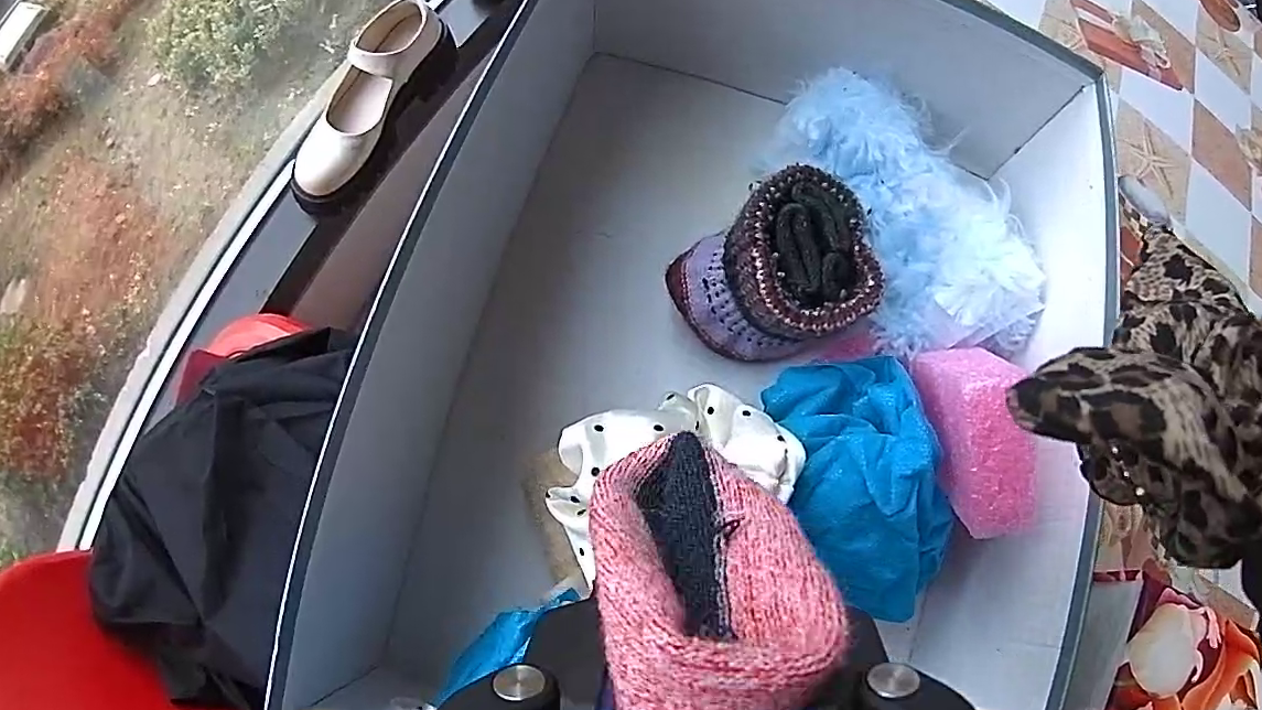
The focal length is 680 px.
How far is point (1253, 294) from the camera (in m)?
0.322
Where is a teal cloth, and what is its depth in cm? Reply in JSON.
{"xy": [874, 514], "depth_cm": 19.4}
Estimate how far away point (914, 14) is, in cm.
21.7
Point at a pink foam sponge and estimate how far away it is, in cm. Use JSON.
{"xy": [991, 454], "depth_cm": 17.7}
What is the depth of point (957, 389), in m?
0.188
